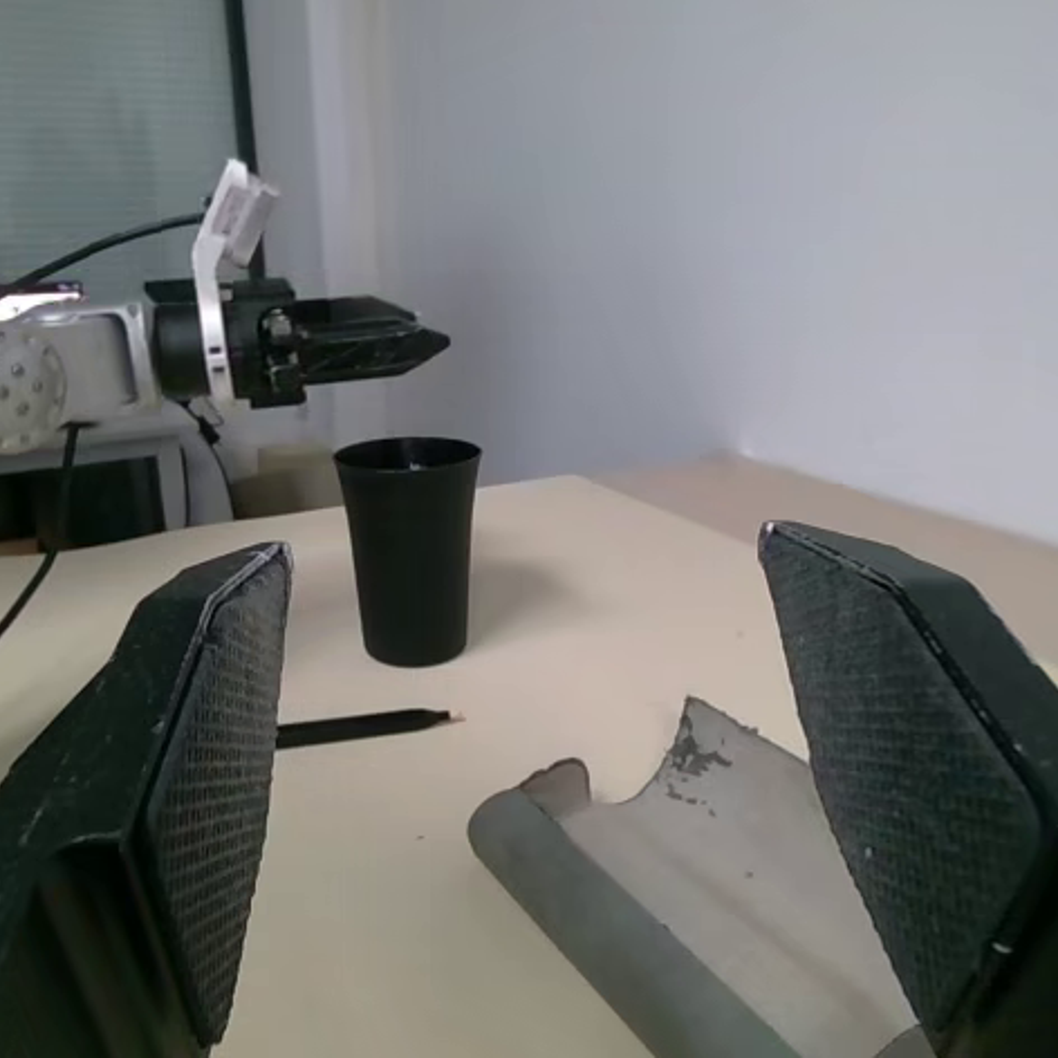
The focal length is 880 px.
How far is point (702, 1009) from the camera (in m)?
0.240
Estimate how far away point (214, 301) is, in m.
0.430
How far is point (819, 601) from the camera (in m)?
0.089
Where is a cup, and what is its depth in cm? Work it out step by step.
Position in the image: (400, 563)
Edge pixels: (353, 552), (469, 552)
Apparent size = 469 − 353 = 116 px
Actual size ≈ 6.4 cm
Distance from the camera = focal length × actual size / apparent size = 880 × 6.4 / 116 = 48.6 cm
